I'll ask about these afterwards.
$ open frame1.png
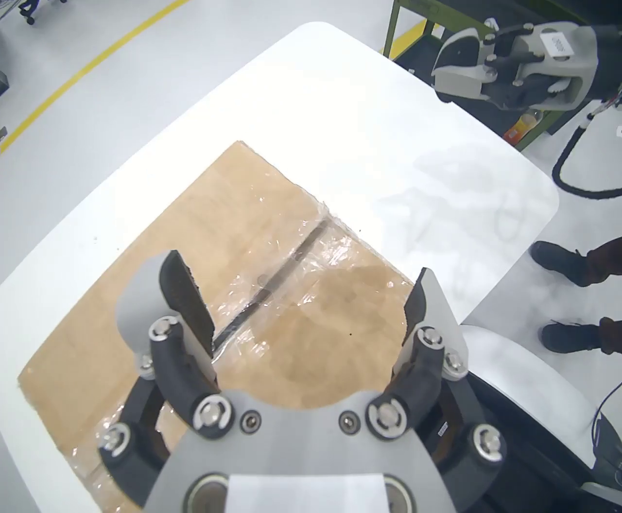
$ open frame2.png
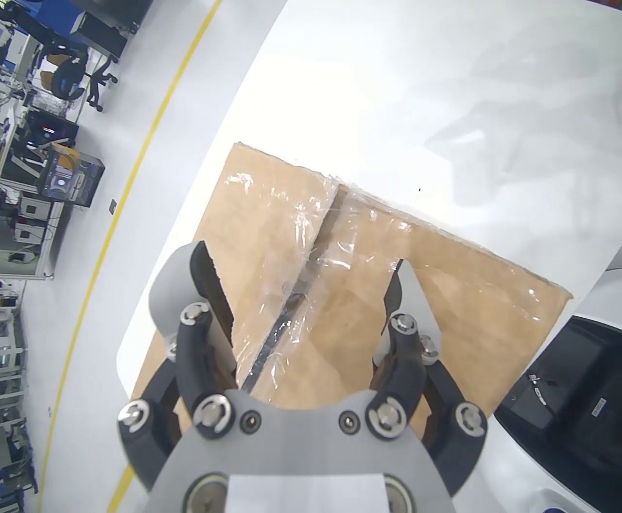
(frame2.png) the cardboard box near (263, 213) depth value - 18 cm
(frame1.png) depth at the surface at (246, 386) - 17 cm
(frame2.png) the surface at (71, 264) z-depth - 235 cm
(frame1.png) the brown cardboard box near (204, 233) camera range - 20 cm
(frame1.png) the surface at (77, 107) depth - 132 cm
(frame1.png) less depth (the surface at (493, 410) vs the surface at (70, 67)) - the surface at (493, 410)
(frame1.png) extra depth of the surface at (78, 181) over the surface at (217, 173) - 97 cm
